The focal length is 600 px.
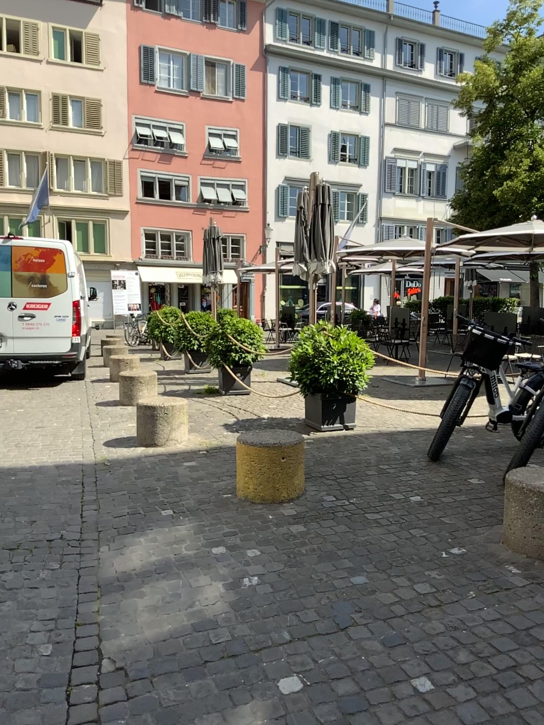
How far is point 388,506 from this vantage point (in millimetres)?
4055

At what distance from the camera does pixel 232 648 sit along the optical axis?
8.09 feet

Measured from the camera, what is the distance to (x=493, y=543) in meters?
3.48

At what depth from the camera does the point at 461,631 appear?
101 inches

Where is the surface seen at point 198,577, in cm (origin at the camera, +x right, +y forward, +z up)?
(-38, 307, -110)

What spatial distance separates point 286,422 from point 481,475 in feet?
5.21

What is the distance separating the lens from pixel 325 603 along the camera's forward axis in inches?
111

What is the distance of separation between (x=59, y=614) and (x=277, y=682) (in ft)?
3.55

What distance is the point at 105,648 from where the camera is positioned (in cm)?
246

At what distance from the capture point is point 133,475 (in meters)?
4.75

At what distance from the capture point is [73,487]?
4461 millimetres

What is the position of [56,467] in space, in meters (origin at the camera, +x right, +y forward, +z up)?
(-1.76, 4.90, -0.87)

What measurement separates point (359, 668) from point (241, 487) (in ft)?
6.72

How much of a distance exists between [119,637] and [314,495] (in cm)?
199

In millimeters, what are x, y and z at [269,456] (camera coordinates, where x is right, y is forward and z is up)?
(-28, 4207, -666)

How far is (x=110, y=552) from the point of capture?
336cm
